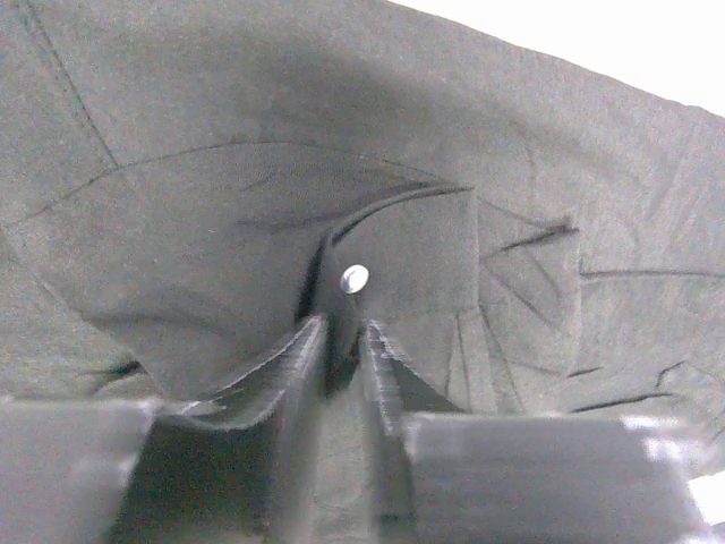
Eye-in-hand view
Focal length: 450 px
<question>If I'm looking through this camera, how far away is the spot at <535, 161>, in centimetres?</question>
<answer>19.9 cm</answer>
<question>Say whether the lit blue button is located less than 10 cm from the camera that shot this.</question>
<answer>Not in frame</answer>
